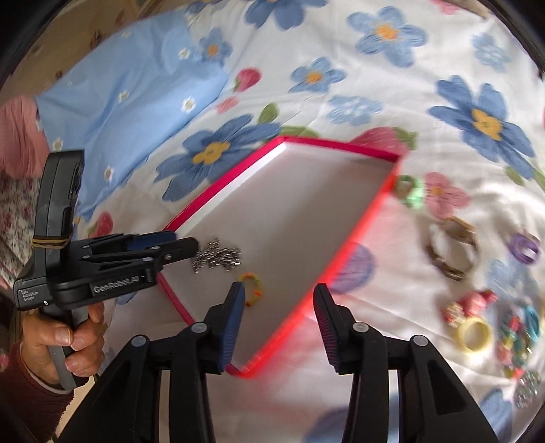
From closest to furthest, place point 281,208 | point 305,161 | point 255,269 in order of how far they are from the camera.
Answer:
point 255,269, point 281,208, point 305,161

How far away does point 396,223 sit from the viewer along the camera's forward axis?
0.631ft

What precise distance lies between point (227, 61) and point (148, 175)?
478 millimetres

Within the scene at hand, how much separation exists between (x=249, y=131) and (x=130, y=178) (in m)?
0.345

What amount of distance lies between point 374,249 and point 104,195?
0.634m

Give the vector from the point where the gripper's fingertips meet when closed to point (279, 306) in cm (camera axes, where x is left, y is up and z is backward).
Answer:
(-0.2, -2.6, -4.2)

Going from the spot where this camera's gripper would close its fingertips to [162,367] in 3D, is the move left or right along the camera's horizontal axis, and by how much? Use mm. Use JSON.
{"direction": "left", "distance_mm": 45}

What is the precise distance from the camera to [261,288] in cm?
18.8

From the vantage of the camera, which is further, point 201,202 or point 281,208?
point 201,202

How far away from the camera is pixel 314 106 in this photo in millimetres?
387

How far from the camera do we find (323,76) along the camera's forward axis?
0.399 meters

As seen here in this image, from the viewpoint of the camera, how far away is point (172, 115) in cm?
50.1

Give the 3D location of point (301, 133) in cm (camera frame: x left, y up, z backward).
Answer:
(-4.8, 18.9, -36.5)

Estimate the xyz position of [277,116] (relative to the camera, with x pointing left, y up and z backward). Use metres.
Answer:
(-0.003, 0.260, -0.417)

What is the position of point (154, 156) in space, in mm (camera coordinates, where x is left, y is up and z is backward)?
(339, 214, -483)

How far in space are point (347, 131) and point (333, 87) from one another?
0.532 feet

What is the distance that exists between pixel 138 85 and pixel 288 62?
54.8cm

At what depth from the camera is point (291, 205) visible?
0.252 meters

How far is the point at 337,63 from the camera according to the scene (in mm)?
373

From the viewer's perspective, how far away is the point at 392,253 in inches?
6.83

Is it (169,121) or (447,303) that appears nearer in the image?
(447,303)

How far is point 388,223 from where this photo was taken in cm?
19.5

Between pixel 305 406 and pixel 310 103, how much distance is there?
0.497 meters

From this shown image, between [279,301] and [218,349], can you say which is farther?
[279,301]

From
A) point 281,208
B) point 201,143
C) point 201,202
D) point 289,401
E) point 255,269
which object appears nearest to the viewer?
point 289,401

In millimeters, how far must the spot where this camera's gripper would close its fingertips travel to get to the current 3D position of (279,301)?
51

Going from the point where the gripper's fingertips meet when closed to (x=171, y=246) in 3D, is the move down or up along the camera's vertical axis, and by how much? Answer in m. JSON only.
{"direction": "up", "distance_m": 0.026}
